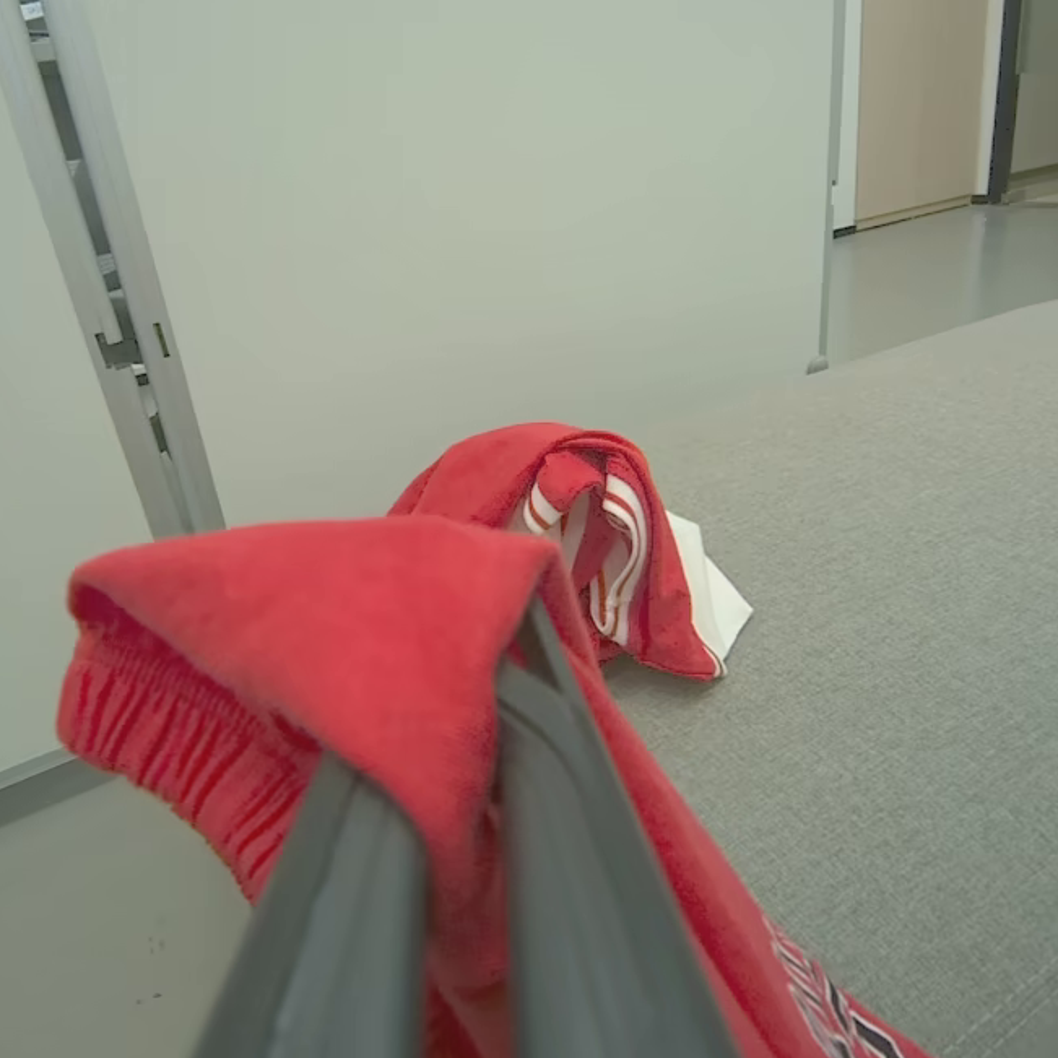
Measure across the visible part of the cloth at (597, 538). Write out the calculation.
True size ≈ 17.1 cm
Edges: (458, 442), (734, 633)
Size in the image = √((734 - 458)² + (633 - 442)²) = 336 px
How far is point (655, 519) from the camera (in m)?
0.365
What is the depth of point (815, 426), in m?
0.638
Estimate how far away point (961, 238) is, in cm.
299.6
